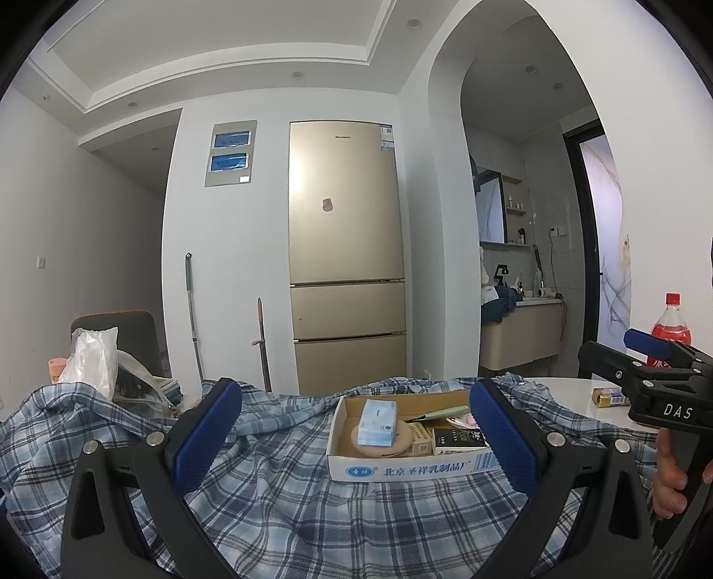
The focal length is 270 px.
> What distance is the blue tissue pack at pixel (378,421) from the camera at? [inches]
That's 12.2 inches.
> Please estimate how far the gold fridge at pixel (348,254) lies from the spot at pixel (160,312). [inches]
I'd say 121.7 inches.
> How far into the scene is the spot at pixel (301,432), counting from the camera? [inches]
Somewhere near 15.1 inches.
> Work out how far the spot at pixel (264,492) is from the camera's viewpoint. [inches]
Somewhere near 8.8 inches.
> How far is the grey chair at pixel (129,334) to the blue tissue pack at pixel (378,421)? [inches]
It's about 32.5 inches.
> Is the grey chair at pixel (129,334) more in the foreground than the blue-and-white plaid shirt at pixel (311,498)?
nope
